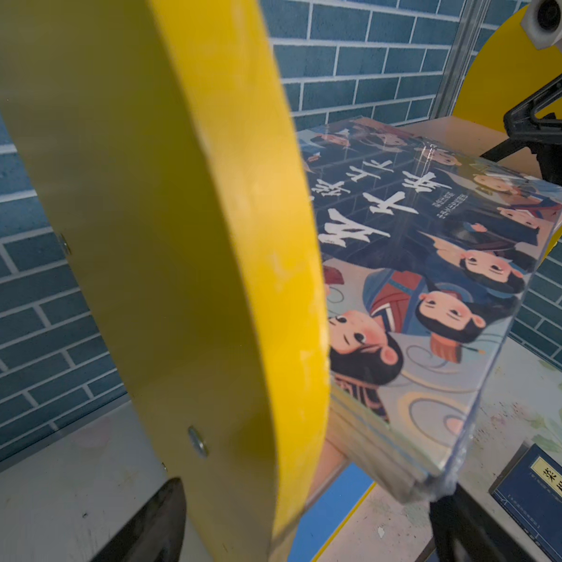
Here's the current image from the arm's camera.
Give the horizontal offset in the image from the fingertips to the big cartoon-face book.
The horizontal offset in the image from the tool tip to the big cartoon-face book is 6.7 cm to the right.
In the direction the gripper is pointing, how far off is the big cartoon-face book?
The approach-axis offset between the TCP and the big cartoon-face book is 9.6 cm.
